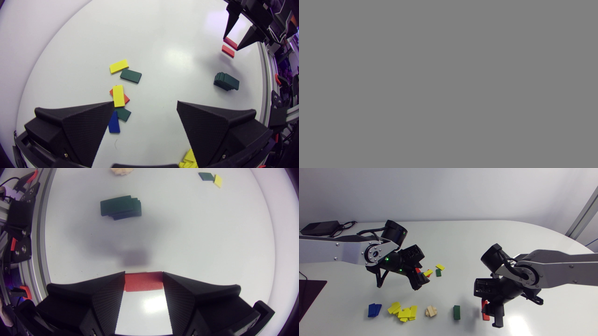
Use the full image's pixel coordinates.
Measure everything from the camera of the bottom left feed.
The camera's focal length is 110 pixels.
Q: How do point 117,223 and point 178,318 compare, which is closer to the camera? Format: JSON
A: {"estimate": "point 178,318"}
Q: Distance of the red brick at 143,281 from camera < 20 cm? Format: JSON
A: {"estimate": true}
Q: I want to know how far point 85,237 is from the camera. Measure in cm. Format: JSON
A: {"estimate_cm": 14.8}
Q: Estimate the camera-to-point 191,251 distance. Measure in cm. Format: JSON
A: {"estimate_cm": 16.3}
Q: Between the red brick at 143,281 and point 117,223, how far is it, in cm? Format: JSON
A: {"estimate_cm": 9.2}
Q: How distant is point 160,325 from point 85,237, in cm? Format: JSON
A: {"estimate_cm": 19.7}
